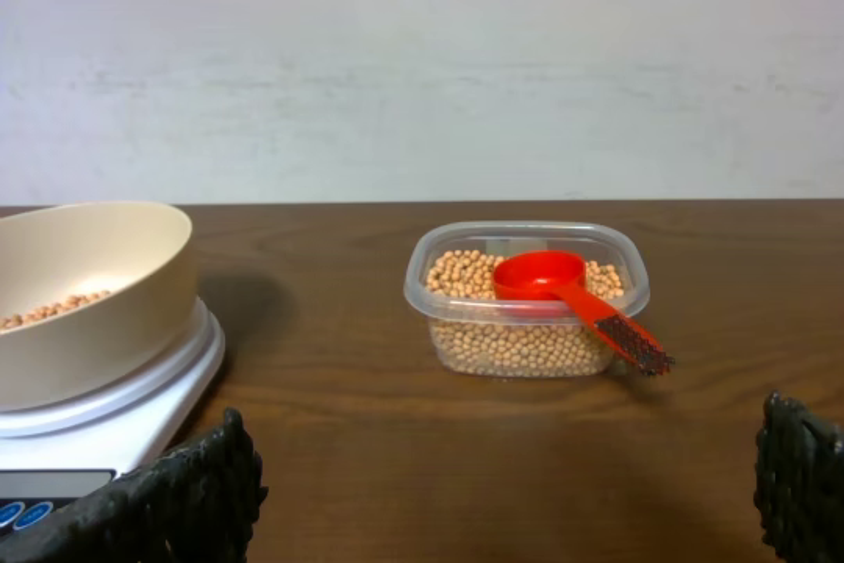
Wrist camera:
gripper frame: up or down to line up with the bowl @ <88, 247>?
Down.
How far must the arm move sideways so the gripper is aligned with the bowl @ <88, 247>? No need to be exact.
Left by 29 cm.
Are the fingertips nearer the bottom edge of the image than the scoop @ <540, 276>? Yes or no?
Yes.
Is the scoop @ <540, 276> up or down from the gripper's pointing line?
Down.
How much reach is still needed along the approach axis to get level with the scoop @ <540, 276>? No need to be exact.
25 cm.
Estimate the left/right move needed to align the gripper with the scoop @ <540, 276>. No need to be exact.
Right by 3 cm.
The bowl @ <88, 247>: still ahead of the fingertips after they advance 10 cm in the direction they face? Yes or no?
Yes.
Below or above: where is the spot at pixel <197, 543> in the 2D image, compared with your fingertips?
Below.
